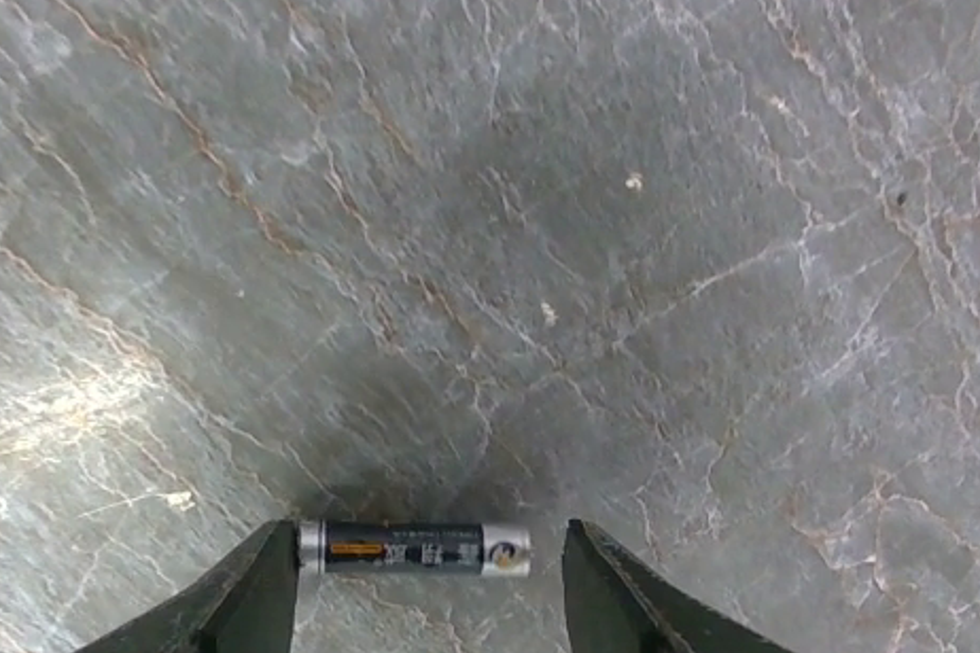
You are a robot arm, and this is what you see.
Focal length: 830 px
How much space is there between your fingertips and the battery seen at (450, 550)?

That's about 0.5 centimetres.

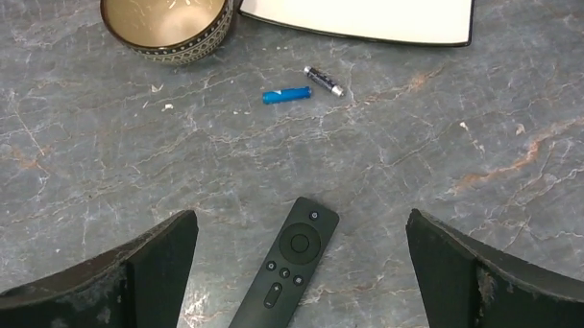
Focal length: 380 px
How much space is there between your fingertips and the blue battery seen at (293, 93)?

That's about 20.7 centimetres.

